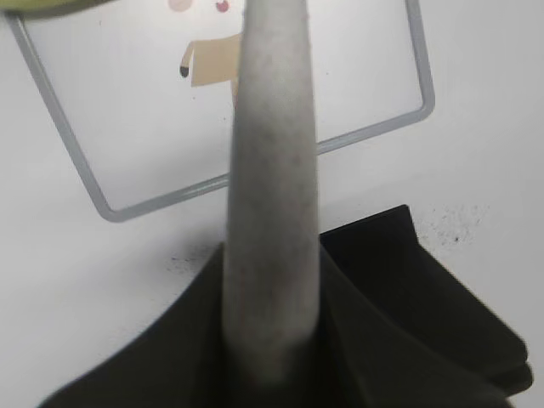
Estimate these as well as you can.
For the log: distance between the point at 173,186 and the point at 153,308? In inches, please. approx. 3.7 inches
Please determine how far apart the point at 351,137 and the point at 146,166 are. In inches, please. approx. 5.1 inches
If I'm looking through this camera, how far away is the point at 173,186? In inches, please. approx. 10.4 inches
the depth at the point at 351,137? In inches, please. approx. 10.3 inches
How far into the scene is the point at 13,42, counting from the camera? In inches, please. approx. 9.4 inches
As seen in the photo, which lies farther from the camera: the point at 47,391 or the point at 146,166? the point at 47,391
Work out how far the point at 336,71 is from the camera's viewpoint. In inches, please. approx. 9.8 inches
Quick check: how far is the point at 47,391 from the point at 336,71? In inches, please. approx. 12.0 inches
